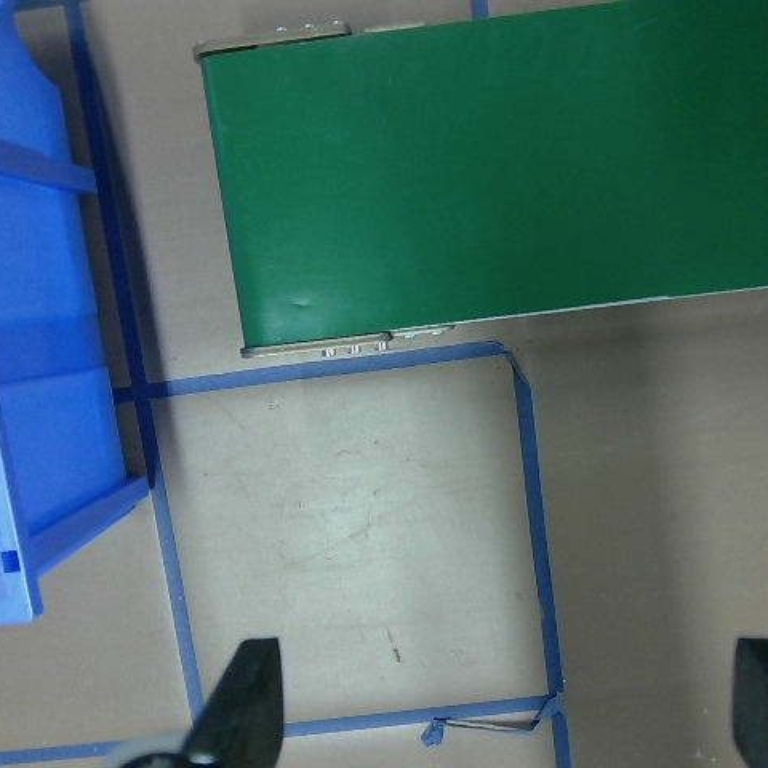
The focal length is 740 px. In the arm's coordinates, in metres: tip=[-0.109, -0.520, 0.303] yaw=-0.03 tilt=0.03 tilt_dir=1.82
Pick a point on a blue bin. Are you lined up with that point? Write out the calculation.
Blue bin: at (45, 479)
Where the gripper would land: (484, 435)
Offset right in the picture ~ -0.228 m
Offset up in the picture ~ -0.005 m
Picture right, in the arm's axes = (cos(yaw), sin(yaw)) = (cos(-0.03), sin(-0.03)) = (1.000, -0.030)
Picture up, in the arm's axes = (-sin(yaw), cos(yaw)) = (0.030, 1.000)
Move = offset right * picture right + offset up * picture up = -0.228 * (1.000, -0.030) + (-0.005) * (0.030, 1.000) = (-0.228, 0.002) m
Target = tip + move = (-0.109, -0.520) + (-0.228, 0.002) = (-0.337, -0.518) m
Distance to move = sqrt((-0.228)**2 + 0.002**2) = 0.228 m
Lined up (within 0.02 m)? 0.228 >= 0.02, so no
